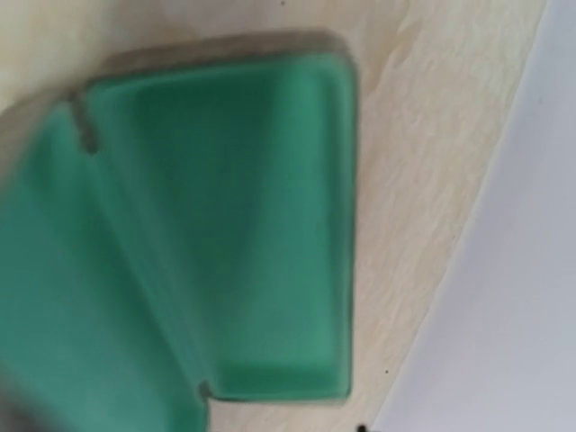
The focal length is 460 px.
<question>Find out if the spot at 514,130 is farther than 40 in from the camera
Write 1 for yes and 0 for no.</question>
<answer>0</answer>
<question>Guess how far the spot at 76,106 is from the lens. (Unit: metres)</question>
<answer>It's roughly 0.109 m from the lens.</answer>
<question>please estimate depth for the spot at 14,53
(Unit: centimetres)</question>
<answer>Depth: 9.4 cm.</answer>
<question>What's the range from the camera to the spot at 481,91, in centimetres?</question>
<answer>Estimated at 29.6 cm.</answer>
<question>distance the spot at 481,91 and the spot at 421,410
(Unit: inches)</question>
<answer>15.0 in or so.</answer>
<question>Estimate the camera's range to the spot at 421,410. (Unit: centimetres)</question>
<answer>50.7 cm, roughly.</answer>
